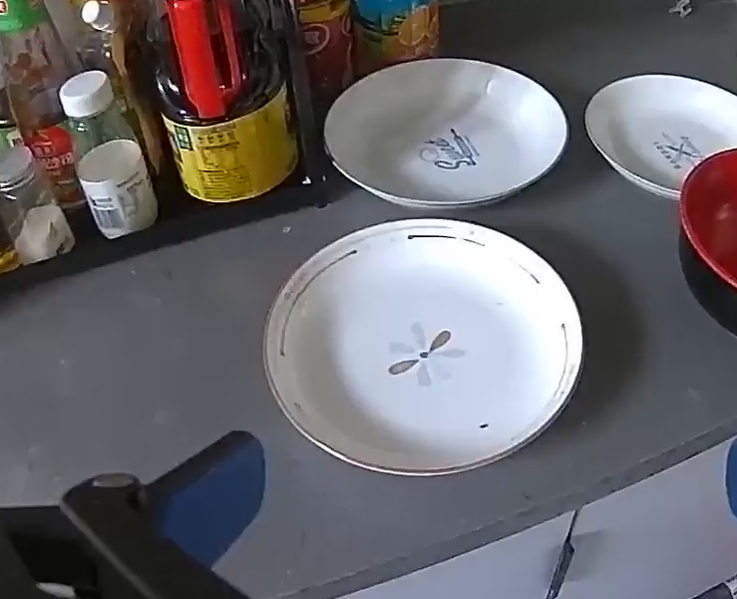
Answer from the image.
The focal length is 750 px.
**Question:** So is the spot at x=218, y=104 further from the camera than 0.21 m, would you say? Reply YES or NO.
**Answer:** YES

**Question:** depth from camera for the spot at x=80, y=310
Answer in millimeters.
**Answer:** around 546 mm

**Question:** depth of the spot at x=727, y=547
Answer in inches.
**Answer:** around 30.9 in

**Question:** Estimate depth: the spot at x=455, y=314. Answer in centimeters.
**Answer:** around 50.3 cm

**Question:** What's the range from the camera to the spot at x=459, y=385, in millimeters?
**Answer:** around 466 mm

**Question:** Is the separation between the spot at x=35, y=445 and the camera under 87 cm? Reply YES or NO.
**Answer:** YES

